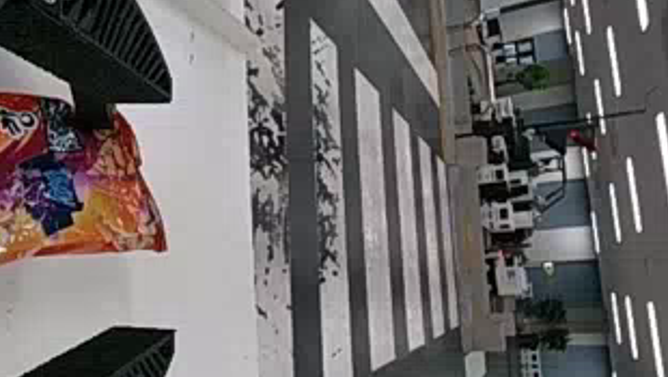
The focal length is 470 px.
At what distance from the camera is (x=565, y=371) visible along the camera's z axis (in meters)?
12.444

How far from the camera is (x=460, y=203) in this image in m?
7.041

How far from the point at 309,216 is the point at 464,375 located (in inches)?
182.50

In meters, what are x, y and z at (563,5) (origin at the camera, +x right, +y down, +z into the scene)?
(6.786, -5.412, 13.957)

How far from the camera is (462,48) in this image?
7251 mm

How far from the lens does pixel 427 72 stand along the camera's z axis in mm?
6200

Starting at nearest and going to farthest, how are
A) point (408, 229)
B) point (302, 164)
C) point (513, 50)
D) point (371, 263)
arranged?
point (302, 164), point (371, 263), point (408, 229), point (513, 50)

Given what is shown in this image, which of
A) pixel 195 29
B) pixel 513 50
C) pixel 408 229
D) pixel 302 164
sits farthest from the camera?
pixel 513 50

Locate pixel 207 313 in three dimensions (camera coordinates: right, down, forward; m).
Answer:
(-0.177, 0.176, 0.651)

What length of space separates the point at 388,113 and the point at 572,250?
10772 millimetres

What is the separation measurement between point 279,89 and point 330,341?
4.708 ft

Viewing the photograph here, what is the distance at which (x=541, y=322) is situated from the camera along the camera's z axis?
506.27 inches

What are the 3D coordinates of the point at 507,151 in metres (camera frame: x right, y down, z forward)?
(3.414, -0.713, 9.204)

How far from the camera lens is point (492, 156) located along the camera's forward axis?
8.942 m

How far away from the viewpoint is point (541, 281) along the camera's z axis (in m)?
13.029

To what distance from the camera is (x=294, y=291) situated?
2.355 meters

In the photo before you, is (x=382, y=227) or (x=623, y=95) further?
(x=623, y=95)

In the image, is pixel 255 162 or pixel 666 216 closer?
pixel 255 162

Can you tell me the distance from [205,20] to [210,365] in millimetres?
512

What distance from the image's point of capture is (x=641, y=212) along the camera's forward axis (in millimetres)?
7277

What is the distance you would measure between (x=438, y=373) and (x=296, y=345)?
10.088 ft

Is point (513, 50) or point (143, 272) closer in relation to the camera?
point (143, 272)

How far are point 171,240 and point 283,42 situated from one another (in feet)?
7.168
